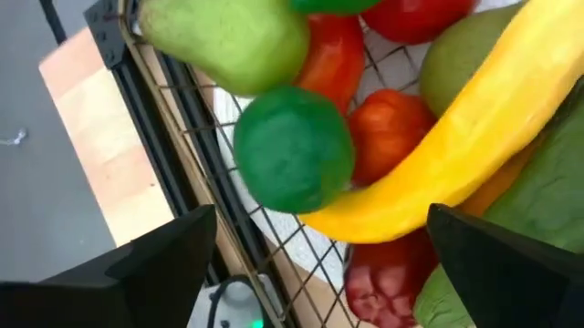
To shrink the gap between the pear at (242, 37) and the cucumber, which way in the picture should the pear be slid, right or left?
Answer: Right
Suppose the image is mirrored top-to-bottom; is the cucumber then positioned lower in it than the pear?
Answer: No
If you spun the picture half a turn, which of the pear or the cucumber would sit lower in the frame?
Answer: The pear
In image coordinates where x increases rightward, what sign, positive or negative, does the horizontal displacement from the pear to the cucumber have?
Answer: Positive
